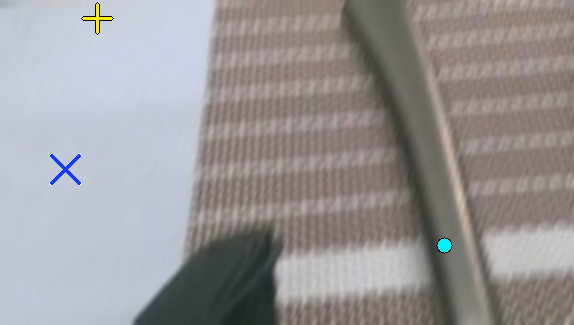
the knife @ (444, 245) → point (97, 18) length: 0.126 metres
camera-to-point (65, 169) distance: 0.158 metres
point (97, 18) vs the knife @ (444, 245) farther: Point (97, 18)
